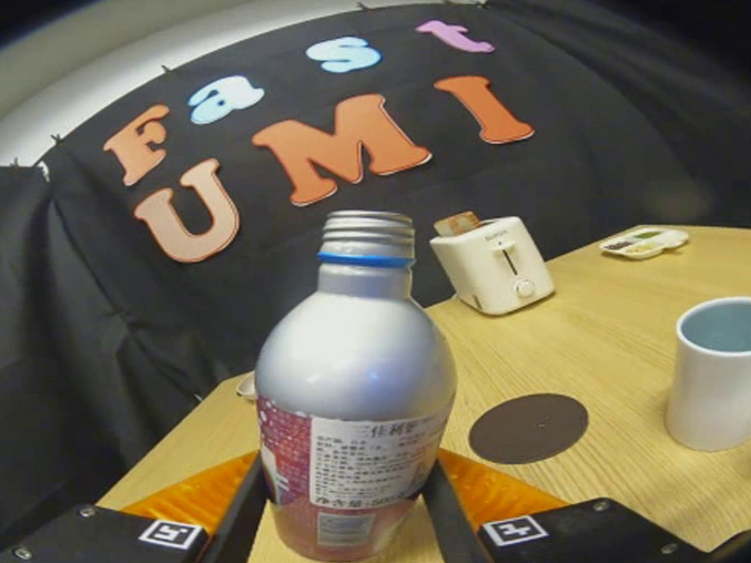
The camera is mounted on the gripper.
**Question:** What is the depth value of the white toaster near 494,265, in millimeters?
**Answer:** Roughly 513 mm

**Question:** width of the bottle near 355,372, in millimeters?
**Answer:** Roughly 61 mm

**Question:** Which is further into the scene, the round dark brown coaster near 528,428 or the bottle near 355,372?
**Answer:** The round dark brown coaster

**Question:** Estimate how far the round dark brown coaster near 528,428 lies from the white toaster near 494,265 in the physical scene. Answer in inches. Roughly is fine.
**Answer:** Roughly 13 in

